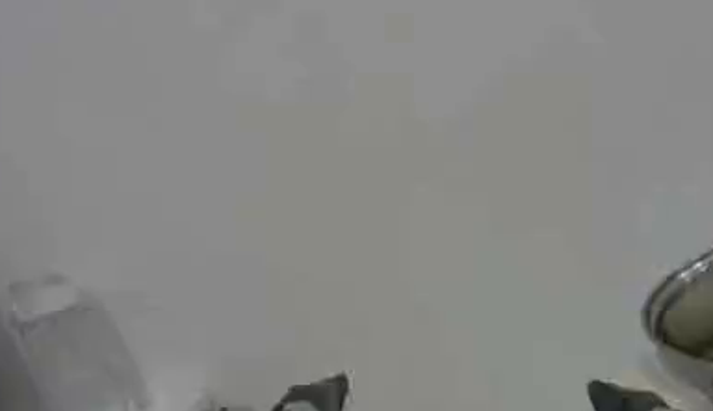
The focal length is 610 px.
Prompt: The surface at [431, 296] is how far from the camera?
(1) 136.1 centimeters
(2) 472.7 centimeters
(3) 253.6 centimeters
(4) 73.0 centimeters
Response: (4) 73.0 centimeters

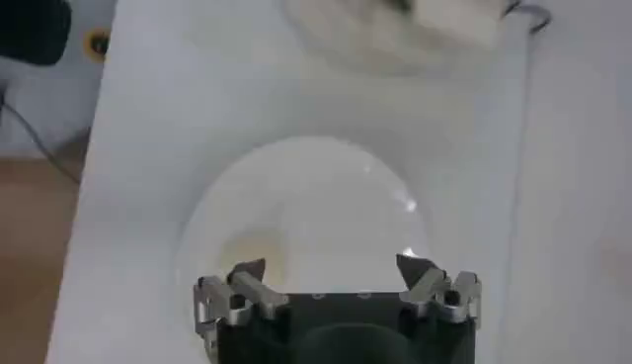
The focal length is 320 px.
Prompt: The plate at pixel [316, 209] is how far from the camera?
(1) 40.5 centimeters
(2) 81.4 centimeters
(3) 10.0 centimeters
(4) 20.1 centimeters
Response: (1) 40.5 centimeters

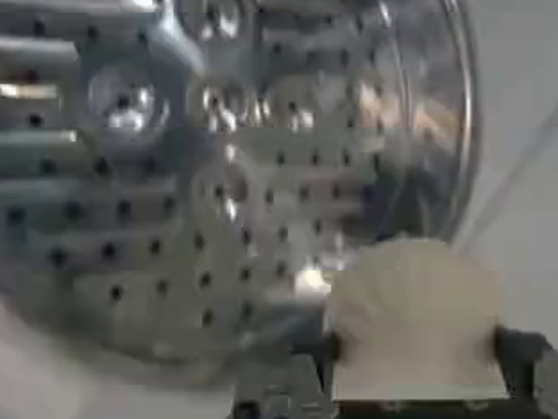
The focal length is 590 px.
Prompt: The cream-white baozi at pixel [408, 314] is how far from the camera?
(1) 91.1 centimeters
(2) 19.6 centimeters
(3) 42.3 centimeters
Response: (2) 19.6 centimeters

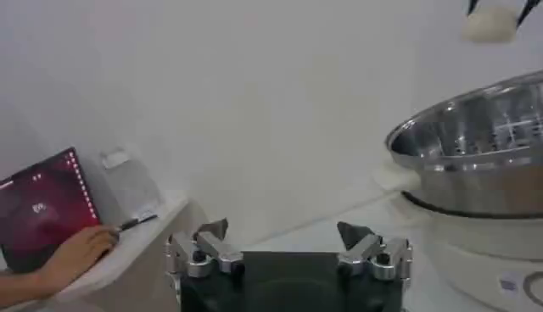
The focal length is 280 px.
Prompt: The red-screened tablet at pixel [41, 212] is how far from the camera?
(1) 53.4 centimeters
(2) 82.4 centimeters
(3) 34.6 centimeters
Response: (2) 82.4 centimeters

